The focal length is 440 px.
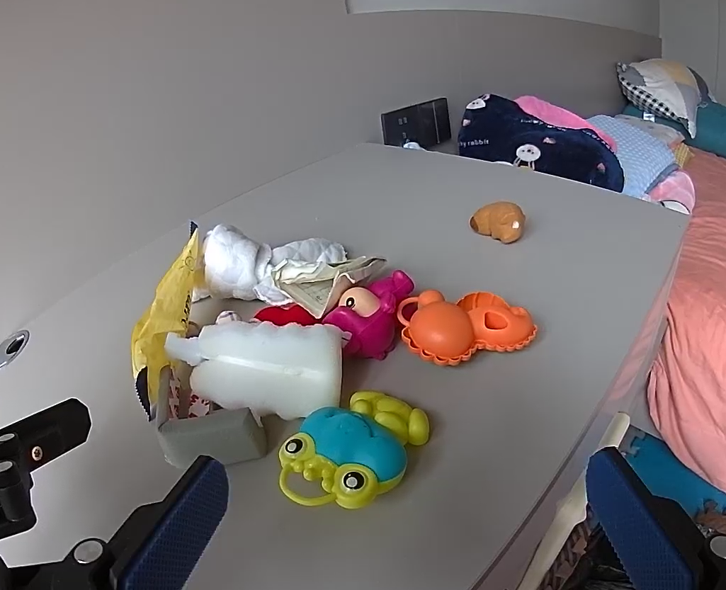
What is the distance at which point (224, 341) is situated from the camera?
0.758 feet

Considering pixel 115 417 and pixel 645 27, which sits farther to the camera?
pixel 645 27

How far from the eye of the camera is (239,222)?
0.487 metres

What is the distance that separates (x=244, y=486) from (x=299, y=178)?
17.92 inches

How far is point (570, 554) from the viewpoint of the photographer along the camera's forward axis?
28.27 inches

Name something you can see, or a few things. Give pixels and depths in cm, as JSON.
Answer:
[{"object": "grey block", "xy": [212, 441], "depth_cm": 20.0}, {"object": "yellow wrapper", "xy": [170, 299], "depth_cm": 27.7}, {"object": "crumpled paper scrap", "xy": [326, 278], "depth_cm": 27.0}, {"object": "orange crab", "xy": [460, 331], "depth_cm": 23.7}, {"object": "milky plastic bottle", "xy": [269, 367], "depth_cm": 22.5}, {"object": "blue-green frog", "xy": [343, 455], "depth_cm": 17.9}]

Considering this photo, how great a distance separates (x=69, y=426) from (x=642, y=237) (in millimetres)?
435

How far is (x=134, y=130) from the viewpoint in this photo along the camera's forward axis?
17.17 inches

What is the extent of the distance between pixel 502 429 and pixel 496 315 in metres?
0.068

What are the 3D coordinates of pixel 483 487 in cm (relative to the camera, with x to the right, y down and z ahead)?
(5.5, 8.9, 18.2)

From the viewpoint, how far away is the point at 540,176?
0.475 metres

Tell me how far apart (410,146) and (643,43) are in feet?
6.279

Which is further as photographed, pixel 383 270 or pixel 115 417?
pixel 383 270

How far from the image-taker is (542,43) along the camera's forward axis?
0.958m

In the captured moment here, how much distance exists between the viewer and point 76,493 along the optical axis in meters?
0.205

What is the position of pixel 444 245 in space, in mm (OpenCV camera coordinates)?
(69, -43, 366)

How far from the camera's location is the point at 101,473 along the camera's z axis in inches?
8.52

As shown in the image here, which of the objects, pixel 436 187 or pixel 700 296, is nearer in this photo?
pixel 436 187
